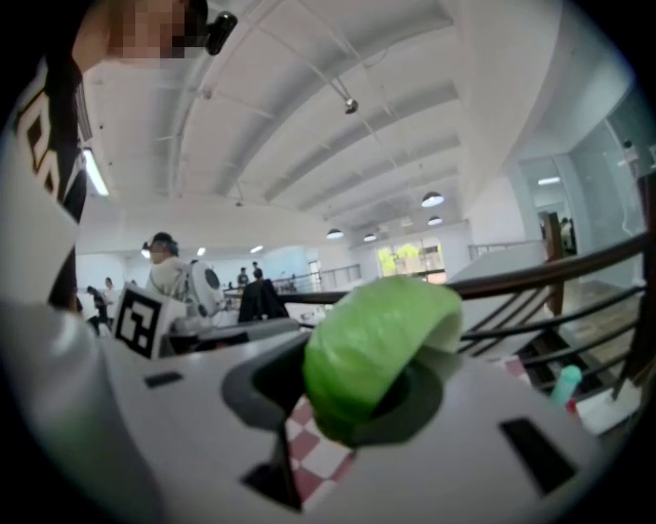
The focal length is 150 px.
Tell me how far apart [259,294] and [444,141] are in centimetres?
514.1

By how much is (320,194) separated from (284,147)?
2.587 meters

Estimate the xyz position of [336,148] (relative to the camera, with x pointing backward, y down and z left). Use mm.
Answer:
(-3130, -2529, -127)

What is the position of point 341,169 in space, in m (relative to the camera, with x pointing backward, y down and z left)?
(-4.091, -2.569, -0.306)

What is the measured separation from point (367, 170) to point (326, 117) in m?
2.325

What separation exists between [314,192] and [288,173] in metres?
1.387

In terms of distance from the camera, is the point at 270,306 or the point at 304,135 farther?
the point at 304,135

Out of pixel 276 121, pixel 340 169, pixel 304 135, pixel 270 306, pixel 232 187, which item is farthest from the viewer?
pixel 340 169

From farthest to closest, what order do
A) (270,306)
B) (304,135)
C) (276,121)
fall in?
(304,135)
(276,121)
(270,306)

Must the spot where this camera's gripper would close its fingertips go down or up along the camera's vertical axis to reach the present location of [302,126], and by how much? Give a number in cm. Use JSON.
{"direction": "up", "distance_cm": 260.7}

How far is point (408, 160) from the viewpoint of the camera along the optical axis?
3.594m

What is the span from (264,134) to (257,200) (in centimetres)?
274.2

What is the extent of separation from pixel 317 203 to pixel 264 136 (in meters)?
3.313

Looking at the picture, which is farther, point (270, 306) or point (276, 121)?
point (276, 121)

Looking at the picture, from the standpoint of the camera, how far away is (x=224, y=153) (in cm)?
243.6

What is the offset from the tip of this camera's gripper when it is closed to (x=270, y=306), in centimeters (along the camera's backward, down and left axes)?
(-75.7, 23.5, 35.7)

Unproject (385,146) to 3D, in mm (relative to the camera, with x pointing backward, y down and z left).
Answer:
(-3240, -2778, -1360)

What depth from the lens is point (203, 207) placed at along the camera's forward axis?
345.5cm

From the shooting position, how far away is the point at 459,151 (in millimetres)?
3025

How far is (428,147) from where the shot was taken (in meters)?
3.198

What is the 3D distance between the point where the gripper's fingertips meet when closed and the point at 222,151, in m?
3.861

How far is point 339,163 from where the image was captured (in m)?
3.786

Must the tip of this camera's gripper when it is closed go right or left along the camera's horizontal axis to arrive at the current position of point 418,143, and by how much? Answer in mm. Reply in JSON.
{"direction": "right", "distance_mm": 2252}

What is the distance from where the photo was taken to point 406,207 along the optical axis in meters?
6.123

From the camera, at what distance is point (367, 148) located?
3321mm

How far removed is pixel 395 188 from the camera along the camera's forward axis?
5174 mm

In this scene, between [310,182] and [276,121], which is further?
[310,182]
